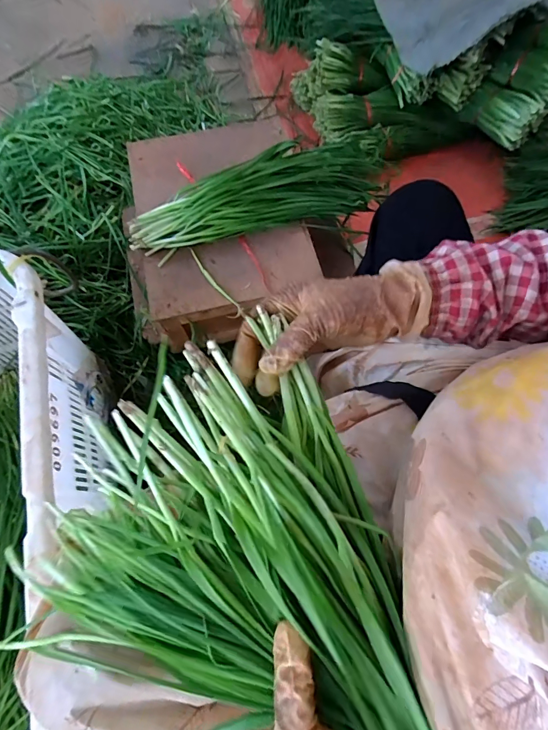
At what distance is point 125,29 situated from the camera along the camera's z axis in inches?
43.85

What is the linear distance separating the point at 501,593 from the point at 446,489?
53 mm

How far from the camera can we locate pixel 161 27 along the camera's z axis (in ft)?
3.768

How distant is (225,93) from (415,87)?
535 mm

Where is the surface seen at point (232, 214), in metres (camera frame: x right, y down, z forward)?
(-0.062, -0.228, 0.548)

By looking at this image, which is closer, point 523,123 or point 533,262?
point 533,262

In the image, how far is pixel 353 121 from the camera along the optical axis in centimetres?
88.8

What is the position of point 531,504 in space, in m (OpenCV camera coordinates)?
(0.128, 0.069, 0.187)

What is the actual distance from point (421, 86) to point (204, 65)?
0.645 metres

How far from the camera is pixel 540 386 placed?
0.215 meters

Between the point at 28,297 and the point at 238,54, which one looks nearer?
the point at 28,297

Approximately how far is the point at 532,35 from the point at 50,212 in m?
1.105

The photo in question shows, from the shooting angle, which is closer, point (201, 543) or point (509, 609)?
point (509, 609)

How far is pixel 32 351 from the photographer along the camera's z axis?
41.7 centimetres

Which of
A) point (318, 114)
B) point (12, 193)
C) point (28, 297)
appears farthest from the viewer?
point (318, 114)

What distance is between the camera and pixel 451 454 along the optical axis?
0.741 feet

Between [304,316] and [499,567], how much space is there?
0.176 meters

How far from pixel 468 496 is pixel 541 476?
0.117 feet

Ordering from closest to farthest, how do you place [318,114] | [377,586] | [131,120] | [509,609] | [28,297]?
1. [509,609]
2. [377,586]
3. [28,297]
4. [131,120]
5. [318,114]

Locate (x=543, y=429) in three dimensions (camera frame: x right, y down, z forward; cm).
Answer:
(14.2, 3.3, 19.6)

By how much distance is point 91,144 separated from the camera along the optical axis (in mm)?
738

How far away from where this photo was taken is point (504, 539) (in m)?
0.177

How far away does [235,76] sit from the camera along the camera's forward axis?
41.63 inches
